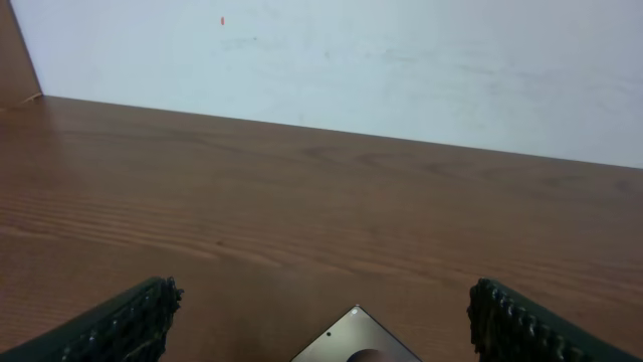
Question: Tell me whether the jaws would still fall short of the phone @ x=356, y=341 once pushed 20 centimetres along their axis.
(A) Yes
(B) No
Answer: (B) No

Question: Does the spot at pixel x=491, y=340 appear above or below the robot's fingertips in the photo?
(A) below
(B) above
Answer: (A) below

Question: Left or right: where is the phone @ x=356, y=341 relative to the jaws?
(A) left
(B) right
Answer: (B) right

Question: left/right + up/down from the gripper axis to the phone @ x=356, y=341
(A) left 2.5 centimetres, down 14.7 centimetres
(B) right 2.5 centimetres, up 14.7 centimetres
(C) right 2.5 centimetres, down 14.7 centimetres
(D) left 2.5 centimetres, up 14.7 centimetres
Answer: (C) right 2.5 centimetres, down 14.7 centimetres

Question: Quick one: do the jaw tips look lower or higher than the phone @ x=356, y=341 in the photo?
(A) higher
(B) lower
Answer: (A) higher

